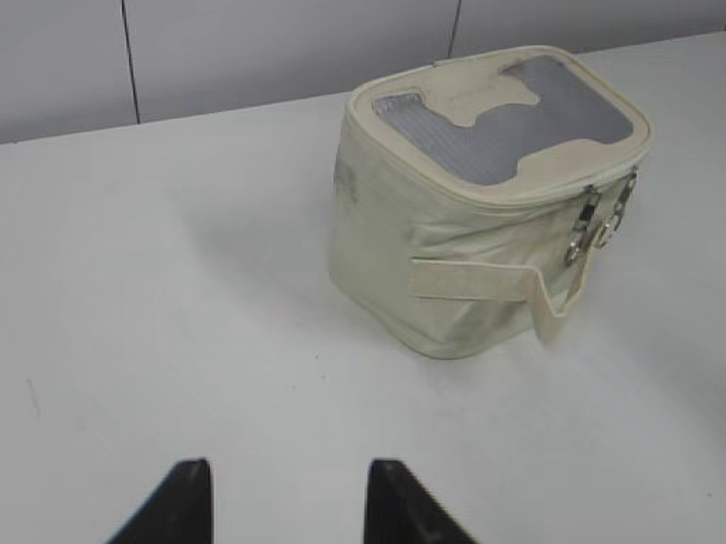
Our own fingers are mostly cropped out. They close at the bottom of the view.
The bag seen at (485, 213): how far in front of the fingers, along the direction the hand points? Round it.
~11in

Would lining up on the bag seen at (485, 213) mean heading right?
yep

